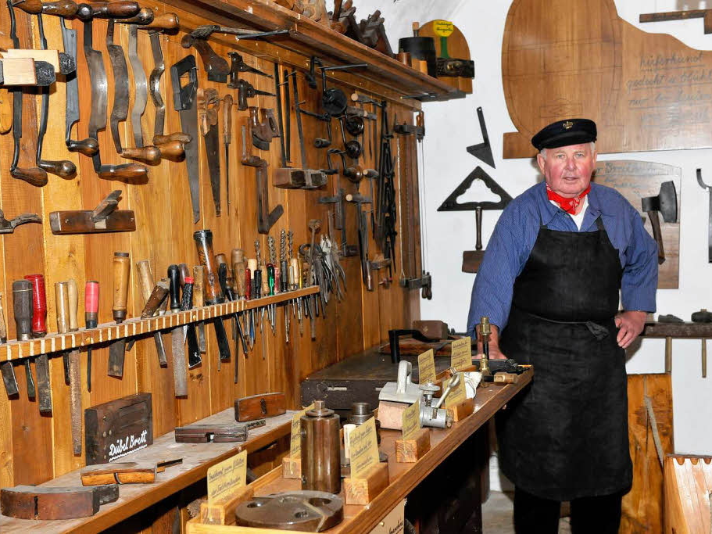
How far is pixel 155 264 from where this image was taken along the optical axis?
9.55 feet

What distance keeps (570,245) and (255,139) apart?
1.52 m

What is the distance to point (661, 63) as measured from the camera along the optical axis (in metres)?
5.35

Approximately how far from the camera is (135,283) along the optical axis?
2.79m

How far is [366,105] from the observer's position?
4.96 meters

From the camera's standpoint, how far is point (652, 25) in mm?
5351

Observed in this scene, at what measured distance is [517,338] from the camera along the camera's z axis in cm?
414

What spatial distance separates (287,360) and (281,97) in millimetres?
1179

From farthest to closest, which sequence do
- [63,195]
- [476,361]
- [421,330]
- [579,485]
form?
[421,330] > [579,485] > [476,361] > [63,195]

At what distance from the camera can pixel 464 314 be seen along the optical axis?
587cm

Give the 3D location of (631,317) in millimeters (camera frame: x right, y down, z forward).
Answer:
(1355, 246, 4284)

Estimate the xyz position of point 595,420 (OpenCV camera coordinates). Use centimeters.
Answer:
(113, 72, 409)

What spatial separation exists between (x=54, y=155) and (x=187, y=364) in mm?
962

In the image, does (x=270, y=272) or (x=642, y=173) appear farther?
(x=642, y=173)

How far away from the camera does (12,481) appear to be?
7.52 feet

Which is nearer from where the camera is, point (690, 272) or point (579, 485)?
point (579, 485)

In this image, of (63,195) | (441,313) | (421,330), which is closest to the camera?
(63,195)

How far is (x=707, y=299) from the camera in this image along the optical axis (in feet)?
17.5

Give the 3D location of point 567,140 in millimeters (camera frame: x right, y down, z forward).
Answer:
(959, -573, 3934)

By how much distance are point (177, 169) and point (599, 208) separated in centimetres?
205

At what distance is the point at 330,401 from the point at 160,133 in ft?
5.10

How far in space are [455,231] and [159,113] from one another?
3.27 m

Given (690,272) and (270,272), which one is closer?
(270,272)
